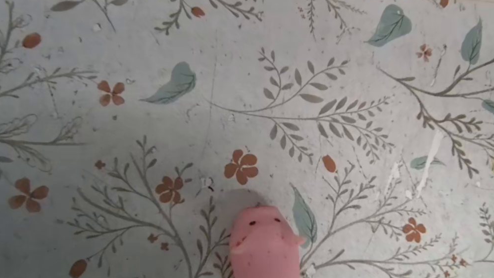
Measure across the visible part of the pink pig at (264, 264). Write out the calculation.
Physical size ≈ 3.0 cm
Edges: (231, 262), (300, 268)
Apparent size = √((300 − 231)² + (268 − 262)²) = 69 px
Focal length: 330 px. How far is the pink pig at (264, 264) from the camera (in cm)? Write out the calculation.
Depth = focal length × physical size / apparent size = 330 × 3.0 / 69 = 14.3 cm
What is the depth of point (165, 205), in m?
0.158
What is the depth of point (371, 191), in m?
0.188
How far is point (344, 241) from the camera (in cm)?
18.1
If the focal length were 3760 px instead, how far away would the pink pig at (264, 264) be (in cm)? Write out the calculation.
Depth = focal length × physical size / apparent size = 3760 × 3.0 / 69 = 163.5 cm
